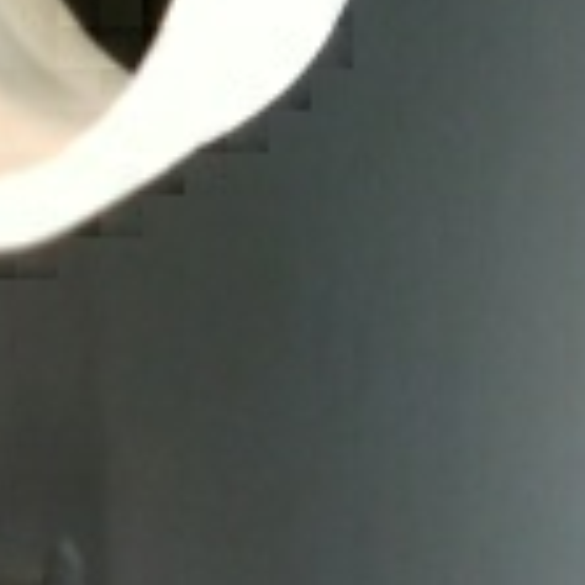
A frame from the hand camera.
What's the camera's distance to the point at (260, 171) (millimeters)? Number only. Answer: 197
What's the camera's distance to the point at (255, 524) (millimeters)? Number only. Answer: 213
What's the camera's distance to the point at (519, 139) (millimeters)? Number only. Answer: 189
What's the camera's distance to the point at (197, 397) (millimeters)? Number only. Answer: 209
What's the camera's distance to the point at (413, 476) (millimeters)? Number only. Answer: 206
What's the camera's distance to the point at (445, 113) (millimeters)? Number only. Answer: 190
